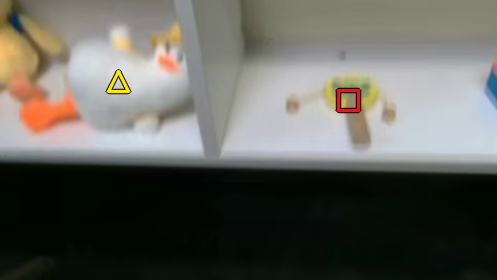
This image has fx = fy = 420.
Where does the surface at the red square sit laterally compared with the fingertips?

The TCP must translate sideways to align with the surface at the red square, by 74 mm right.

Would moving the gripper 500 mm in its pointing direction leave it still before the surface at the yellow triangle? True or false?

False.

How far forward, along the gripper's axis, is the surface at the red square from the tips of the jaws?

Along the gripper's pointing direction, the surface at the red square lies ahead of the fingertips by 289 mm.

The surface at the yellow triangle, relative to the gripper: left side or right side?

To grasp the surface at the yellow triangle, the jaws have to slide left.

